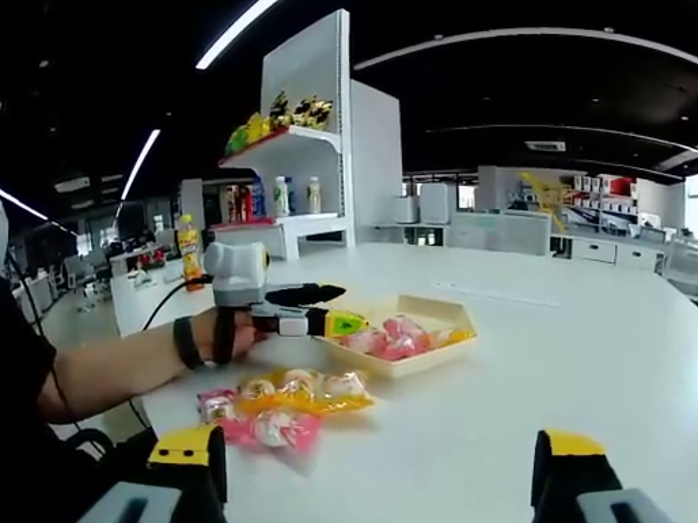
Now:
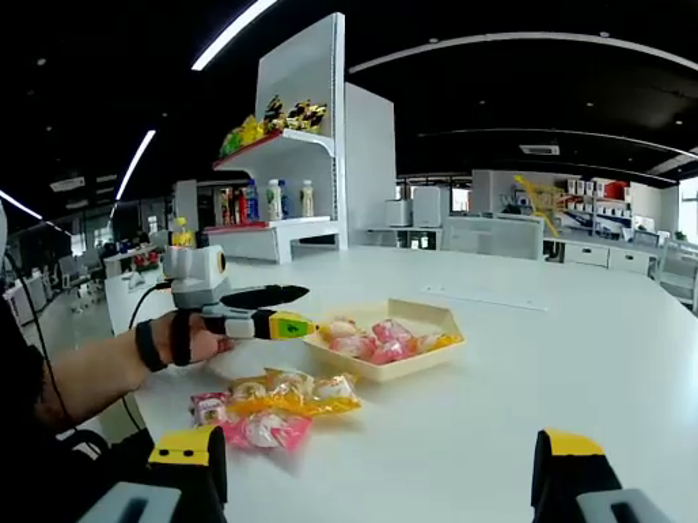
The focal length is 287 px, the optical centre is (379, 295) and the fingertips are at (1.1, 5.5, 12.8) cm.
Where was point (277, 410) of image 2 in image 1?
[286, 408]
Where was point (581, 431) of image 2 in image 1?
[583, 430]
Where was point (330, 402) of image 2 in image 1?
[341, 400]
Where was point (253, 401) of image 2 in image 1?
[262, 399]
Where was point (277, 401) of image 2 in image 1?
[287, 399]
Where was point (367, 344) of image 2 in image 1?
[378, 340]
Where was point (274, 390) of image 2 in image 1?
[284, 388]
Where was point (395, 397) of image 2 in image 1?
[407, 394]
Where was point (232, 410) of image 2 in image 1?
[241, 409]
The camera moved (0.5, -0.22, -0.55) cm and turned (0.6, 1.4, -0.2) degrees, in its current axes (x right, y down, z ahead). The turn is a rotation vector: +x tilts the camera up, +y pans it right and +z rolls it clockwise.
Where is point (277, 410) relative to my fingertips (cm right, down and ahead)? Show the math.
In image 1: (286, 408)
Lens distortion: too large to triangulate
Estimated depth ≈ 23.8 cm
Right of the camera ≈ -9.4 cm
Down from the camera ≈ 10.6 cm
From the fingertips = (right, down, depth) - fingertips = (-9.4, 10.6, 23.8) - (1.1, 5.5, 12.8) = (-10.5, 5.1, 11.0) cm
Would the fingertips close on that exact spot? no
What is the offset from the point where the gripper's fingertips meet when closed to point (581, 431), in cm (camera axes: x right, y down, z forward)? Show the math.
In image 1: (583, 430)
Lens distortion: too large to triangulate
Estimated depth ≈ 19.5 cm
Right of the camera ≈ 18.9 cm
Down from the camera ≈ 12.6 cm
From the fingertips = (right, down, depth) - fingertips = (18.9, 12.6, 19.5) - (1.1, 5.5, 12.8) = (17.8, 7.1, 6.7) cm
Would the fingertips close on that exact spot? no
